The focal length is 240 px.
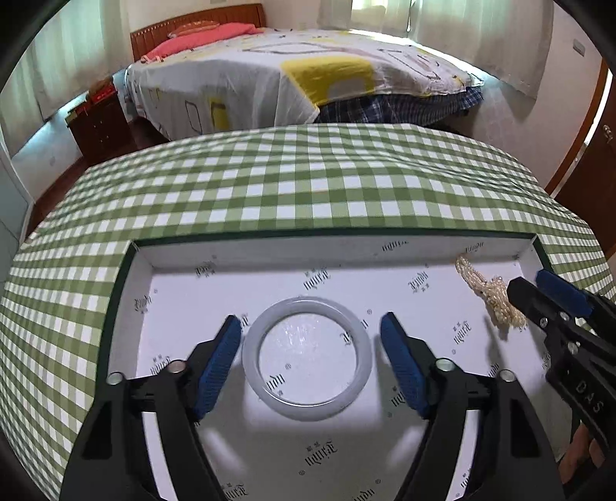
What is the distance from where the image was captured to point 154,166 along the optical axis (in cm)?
22.5

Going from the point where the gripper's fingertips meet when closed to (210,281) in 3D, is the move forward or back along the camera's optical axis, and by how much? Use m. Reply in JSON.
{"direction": "forward", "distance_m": 0.019}

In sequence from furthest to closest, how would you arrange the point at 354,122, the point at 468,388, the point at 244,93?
1. the point at 354,122
2. the point at 244,93
3. the point at 468,388

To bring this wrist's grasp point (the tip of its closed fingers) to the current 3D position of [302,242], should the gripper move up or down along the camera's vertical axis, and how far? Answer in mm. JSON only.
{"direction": "up", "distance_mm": 44}

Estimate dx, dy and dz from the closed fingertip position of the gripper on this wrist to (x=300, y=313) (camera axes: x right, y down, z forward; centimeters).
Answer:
(-0.6, -0.1, 1.0)

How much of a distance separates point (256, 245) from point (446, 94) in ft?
3.214

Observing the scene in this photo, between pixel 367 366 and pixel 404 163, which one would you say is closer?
pixel 367 366

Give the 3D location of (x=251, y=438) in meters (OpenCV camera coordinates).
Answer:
(-0.033, 0.099, 0.099)

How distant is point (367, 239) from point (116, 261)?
0.686ft

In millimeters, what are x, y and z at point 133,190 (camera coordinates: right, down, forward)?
(-202, -77, 204)

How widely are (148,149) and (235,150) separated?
20.5 cm

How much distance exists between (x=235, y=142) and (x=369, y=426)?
30.4 cm

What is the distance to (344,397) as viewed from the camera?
0.112m

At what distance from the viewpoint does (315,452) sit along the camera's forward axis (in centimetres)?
9.6

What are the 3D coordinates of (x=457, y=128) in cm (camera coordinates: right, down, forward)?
(99.6, -87.9, 119.5)

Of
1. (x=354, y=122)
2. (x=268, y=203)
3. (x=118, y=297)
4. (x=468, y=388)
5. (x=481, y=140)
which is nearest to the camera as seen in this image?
(x=468, y=388)

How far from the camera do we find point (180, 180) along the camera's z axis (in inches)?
8.33

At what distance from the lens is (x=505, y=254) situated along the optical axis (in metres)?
0.159

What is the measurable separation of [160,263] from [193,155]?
161mm

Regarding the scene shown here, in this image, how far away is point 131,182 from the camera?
8.33 inches

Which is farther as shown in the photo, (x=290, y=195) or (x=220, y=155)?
(x=220, y=155)

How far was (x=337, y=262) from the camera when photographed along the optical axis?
0.508 feet

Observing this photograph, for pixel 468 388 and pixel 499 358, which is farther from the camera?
pixel 499 358

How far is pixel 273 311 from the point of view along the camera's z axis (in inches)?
5.38

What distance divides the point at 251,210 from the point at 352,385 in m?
0.149

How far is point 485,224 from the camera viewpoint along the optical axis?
0.188m

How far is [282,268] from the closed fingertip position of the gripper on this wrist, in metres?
0.042
